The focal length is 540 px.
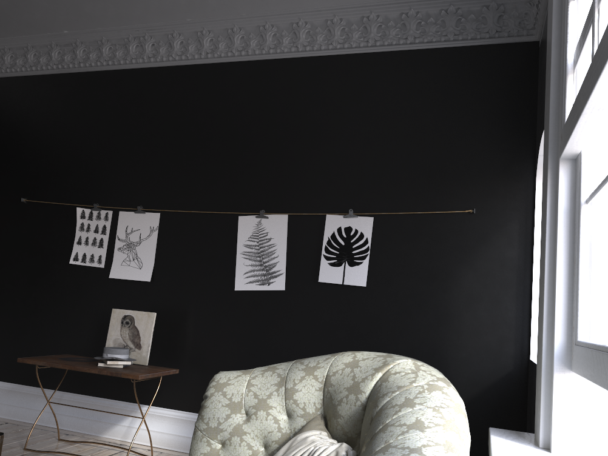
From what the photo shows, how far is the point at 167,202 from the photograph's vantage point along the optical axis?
5.03m

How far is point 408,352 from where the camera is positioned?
4141mm

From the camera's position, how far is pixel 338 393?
230 centimetres

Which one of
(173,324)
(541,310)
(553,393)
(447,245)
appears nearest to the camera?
(553,393)

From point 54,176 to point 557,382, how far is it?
515 centimetres

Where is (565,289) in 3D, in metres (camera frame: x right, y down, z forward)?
(0.88, 0.21, 1.80)

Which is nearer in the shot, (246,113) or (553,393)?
(553,393)

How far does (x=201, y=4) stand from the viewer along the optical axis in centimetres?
485

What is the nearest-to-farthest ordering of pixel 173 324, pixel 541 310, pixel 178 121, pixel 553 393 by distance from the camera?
pixel 553 393, pixel 541 310, pixel 173 324, pixel 178 121

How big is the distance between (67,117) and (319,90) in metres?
2.71

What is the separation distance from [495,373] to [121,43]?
4624 millimetres

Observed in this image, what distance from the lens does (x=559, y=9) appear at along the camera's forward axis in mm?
2021

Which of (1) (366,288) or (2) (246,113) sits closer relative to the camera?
(1) (366,288)

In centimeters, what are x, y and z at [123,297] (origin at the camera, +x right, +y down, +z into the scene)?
(-169, 65, 502)

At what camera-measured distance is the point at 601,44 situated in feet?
4.08

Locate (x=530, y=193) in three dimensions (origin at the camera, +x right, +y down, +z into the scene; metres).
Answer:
(1.70, -0.26, 4.06)

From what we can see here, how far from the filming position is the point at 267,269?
461cm

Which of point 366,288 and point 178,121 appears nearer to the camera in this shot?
point 366,288

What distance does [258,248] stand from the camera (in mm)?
4671

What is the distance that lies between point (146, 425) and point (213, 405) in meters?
1.91

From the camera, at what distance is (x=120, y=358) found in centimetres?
422

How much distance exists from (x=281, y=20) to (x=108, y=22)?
1788mm

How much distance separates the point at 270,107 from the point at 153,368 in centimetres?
246
